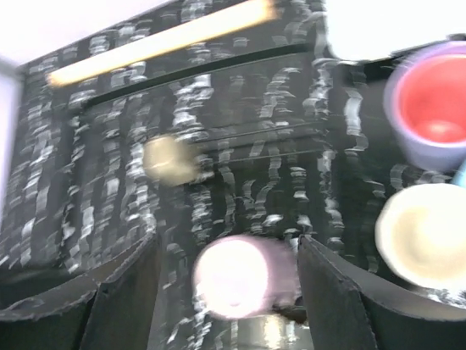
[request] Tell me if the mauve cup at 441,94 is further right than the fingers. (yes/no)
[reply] yes
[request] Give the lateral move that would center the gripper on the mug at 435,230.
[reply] 21.2 cm right
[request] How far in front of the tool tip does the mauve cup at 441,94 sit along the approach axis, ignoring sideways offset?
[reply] 18.5 cm
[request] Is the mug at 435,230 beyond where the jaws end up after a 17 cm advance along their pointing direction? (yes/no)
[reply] no
